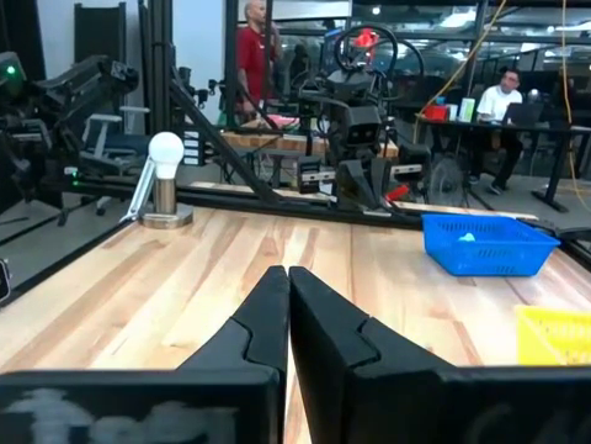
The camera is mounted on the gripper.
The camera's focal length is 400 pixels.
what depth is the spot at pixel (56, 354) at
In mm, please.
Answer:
344 mm.
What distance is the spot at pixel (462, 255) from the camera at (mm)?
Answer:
566 mm.
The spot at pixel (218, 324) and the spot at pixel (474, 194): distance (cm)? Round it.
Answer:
420 cm.
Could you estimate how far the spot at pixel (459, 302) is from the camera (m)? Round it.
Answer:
0.51 m.
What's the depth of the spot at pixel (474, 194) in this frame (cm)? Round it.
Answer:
416 cm.
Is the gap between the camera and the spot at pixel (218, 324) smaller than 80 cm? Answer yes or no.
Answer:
Yes.
